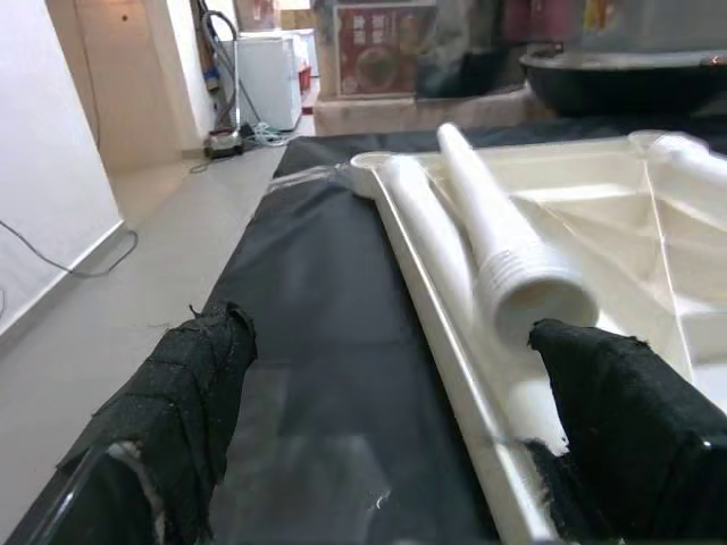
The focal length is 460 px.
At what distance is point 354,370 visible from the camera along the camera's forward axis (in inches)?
10.41

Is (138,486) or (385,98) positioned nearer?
(138,486)

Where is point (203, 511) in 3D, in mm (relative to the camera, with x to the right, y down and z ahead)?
(-27, 38, 75)

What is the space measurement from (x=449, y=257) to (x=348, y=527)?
0.177 m

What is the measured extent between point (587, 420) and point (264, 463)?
165 millimetres

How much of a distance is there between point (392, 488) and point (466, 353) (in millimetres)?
73

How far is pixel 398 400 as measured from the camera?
0.242 m

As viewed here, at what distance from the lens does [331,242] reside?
1.362 ft

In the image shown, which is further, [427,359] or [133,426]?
[427,359]

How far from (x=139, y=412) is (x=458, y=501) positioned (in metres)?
0.163

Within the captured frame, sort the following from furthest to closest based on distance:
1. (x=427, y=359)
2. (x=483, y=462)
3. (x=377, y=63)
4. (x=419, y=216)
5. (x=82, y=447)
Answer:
(x=377, y=63) > (x=419, y=216) > (x=427, y=359) > (x=483, y=462) > (x=82, y=447)

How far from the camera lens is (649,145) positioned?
0.518 metres

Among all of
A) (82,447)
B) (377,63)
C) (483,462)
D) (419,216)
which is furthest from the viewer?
(377,63)

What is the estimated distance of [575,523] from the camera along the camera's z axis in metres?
0.079

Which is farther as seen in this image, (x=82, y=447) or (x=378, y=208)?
(x=378, y=208)

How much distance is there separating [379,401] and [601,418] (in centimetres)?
17.2

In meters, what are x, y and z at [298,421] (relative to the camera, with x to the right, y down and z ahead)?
(-0.035, 0.073, 0.231)

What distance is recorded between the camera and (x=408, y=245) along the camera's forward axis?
0.347 m

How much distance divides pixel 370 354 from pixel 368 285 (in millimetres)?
81

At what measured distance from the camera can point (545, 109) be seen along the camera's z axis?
35.81 inches

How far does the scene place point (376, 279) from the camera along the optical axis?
35.3cm

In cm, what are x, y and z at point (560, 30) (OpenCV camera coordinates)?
(38.9, -49.7, 94.3)

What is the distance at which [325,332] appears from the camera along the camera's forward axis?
0.978 ft
